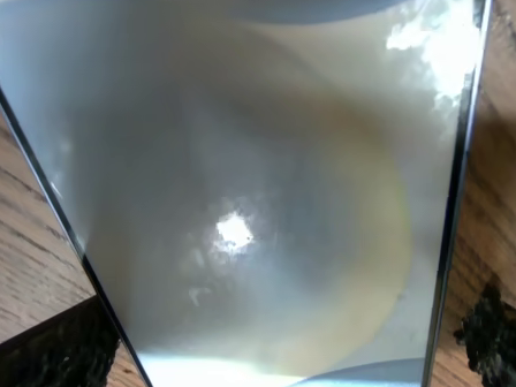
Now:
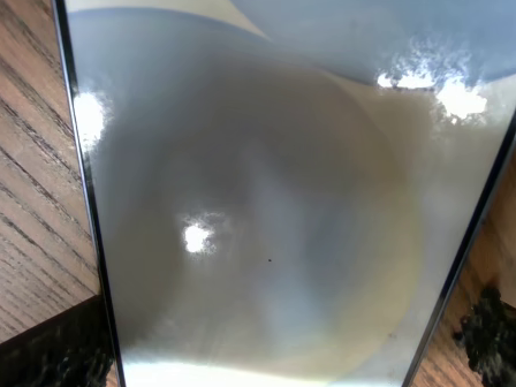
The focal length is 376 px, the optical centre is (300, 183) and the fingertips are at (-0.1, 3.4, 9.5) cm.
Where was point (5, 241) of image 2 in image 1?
[18, 252]
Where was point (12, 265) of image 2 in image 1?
[31, 275]
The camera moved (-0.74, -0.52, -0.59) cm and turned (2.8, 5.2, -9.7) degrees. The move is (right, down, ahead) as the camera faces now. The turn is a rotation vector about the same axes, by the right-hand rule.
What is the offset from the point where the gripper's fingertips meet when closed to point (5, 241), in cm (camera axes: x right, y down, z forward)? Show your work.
Match in image 1: (18, 252)
Lens distortion: small
With the camera's turn undone = (18, 252) rotated by (-2.8, -5.2, 9.7) degrees = (-52, 221)
Parallax in x = -52 - 5 = -57 px
Pixels from centre = -52 - 300 = -352 px
Depth = (focal length * move right - pixels from centre * move ahead) / parallax = (376 * (-0.74) - (-352) * (-0.59)) / (-57) = (-278.24 - 207.68) / (-57) = -485.92 / (-57) = 8.5 cm
Right of the camera = (x - centre x) * depth / focal length = (5 - 300) * 8.5 / 376 = -6.7 cm
Down from the camera = (y - centre y) * depth / focal length = (241 - 183) * 8.5 / 376 = 1.3 cm
From the fingertips = (right, down, depth) - fingertips = (-6.7, 1.3, 8.5) - (-0.1, 3.4, 9.5) = (-6.6, -2.1, -1.0) cm
Between the fingers? no
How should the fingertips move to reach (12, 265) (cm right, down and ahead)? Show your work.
Match in image 1: (31, 275)
Lens distortion: small
With the camera's turn undone = (31, 275) rotated by (-2.8, -5.2, 9.7) degrees = (-42, 248)
Parallax in x = -42 - 12 = -54 px
Pixels from centre = -42 - 300 = -342 px
Depth = (focal length * move right - pixels from centre * move ahead) / parallax = (376 * (-0.74) - (-342) * (-0.59)) / (-54) = (-278.24 - 201.78) / (-54) = -480.02 / (-54) = 8.9 cm
Right of the camera = (x - centre x) * depth / focal length = (12 - 300) * 8.9 / 376 = -6.8 cm
Down from the camera = (y - centre y) * depth / focal length = (265 - 183) * 8.9 / 376 = 1.9 cm
From the fingertips = (right, down, depth) - fingertips = (-6.8, 1.9, 8.9) - (-0.1, 3.4, 9.5) = (-6.7, -1.5, -0.6) cm
Between the fingers? no
